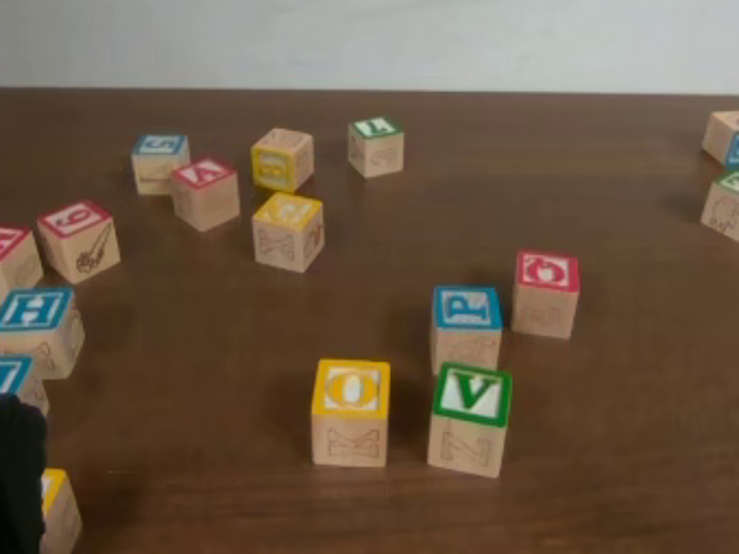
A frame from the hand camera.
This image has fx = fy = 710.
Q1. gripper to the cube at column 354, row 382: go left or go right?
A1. Left, no doubt.

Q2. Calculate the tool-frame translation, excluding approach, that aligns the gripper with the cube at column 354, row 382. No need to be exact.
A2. Move 1 centimeter left and 13 centimeters down.

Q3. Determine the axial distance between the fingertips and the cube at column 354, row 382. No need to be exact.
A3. Around 15 centimeters to go.

